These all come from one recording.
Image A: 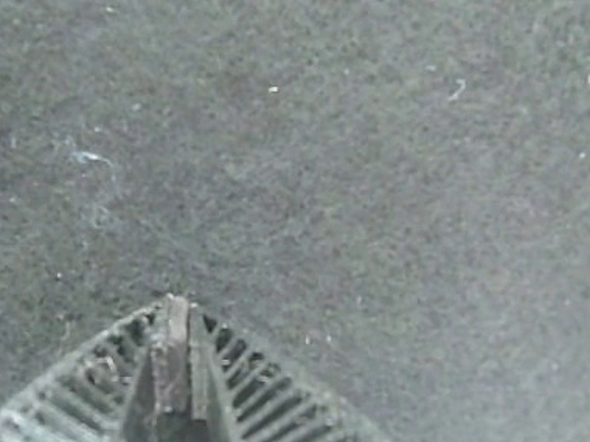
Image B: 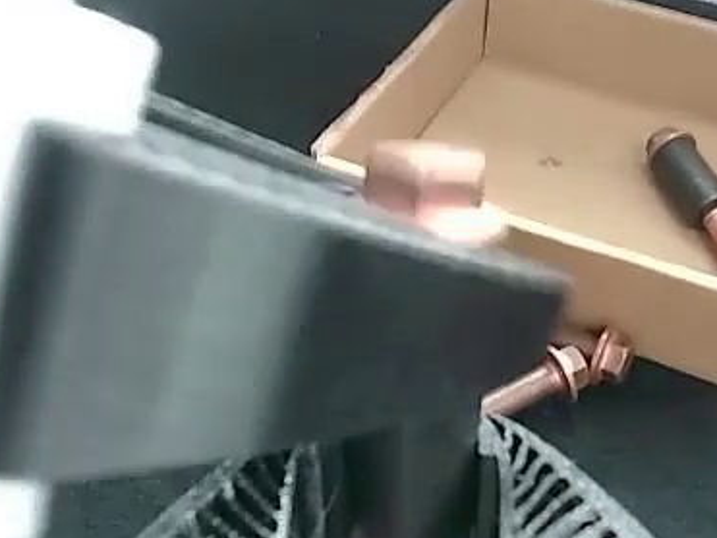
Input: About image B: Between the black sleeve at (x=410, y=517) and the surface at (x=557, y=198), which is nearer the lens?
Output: The black sleeve at (x=410, y=517).
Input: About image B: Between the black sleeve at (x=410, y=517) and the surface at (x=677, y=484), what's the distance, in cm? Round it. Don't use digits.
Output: Fifteen centimetres.
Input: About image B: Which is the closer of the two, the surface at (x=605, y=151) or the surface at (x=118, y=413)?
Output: The surface at (x=118, y=413).
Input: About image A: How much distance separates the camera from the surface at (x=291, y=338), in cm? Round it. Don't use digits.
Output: Twelve centimetres.
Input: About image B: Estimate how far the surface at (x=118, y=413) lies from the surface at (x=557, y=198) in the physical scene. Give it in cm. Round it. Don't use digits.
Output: Thirty centimetres.
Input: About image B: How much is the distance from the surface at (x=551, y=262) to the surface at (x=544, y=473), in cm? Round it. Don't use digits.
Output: Seventeen centimetres.
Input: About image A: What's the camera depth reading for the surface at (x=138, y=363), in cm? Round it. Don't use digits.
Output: Twelve centimetres.
